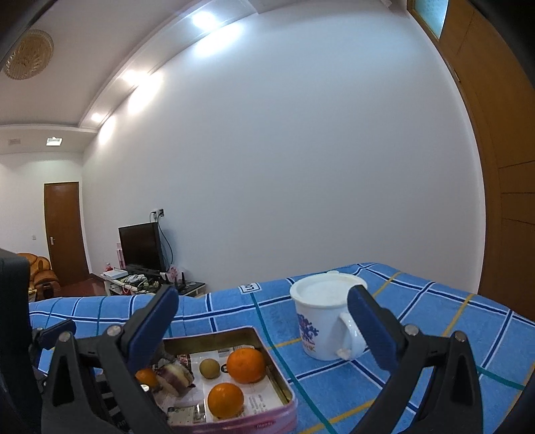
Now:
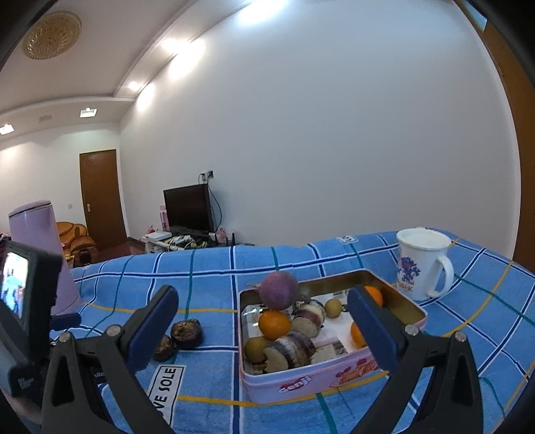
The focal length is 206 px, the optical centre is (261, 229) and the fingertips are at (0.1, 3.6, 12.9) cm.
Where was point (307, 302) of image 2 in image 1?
[171, 361]
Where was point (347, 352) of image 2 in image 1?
[205, 420]
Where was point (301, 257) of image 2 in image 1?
[193, 309]
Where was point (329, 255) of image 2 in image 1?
[222, 308]
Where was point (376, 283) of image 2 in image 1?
[259, 343]
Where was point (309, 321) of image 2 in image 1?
[166, 382]
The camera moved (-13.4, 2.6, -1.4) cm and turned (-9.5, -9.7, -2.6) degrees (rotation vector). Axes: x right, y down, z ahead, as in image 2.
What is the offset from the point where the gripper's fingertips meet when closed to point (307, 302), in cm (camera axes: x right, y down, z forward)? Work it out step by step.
Same point in image 1: (171, 361)
Lens distortion: too large to triangulate
Estimated depth: about 23.8 cm
Right of the camera: about 5.6 cm
Down from the camera: about 9.1 cm
Offset = (right, down, depth) - fingertips = (5.6, 9.1, 23.8) - (0.1, 3.6, 12.9) = (5.5, 5.5, 10.9) cm
Would the fingertips close on that exact spot? no
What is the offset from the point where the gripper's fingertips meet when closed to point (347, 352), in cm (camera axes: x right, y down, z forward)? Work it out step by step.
Same point in image 1: (205, 420)
Lens distortion: too large to triangulate
Estimated depth: about 18.3 cm
Right of the camera: about 9.6 cm
Down from the camera: about 13.7 cm
Offset = (right, down, depth) - fingertips = (9.6, 13.7, 18.3) - (0.1, 3.6, 12.9) = (9.5, 10.1, 5.4) cm
Would the fingertips close on that exact spot? no
